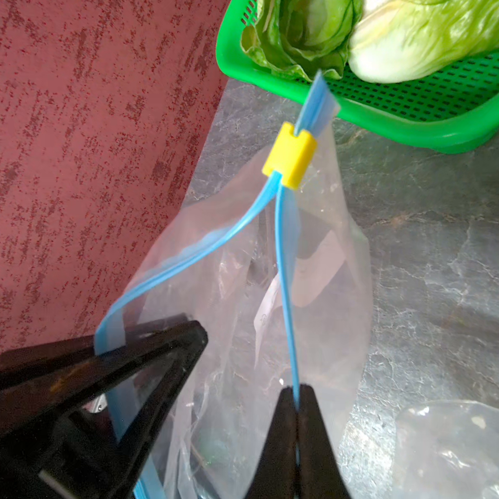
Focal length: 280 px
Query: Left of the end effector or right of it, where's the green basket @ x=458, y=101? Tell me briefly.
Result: Right!
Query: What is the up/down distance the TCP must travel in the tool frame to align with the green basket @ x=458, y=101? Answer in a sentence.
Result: Jog 83 mm up.
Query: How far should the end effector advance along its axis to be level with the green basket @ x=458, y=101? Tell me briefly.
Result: Estimated 235 mm.
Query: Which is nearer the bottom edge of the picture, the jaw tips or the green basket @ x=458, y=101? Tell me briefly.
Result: The jaw tips are closer to the bottom edge than the green basket @ x=458, y=101.
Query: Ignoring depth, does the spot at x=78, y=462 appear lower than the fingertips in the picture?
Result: Yes.
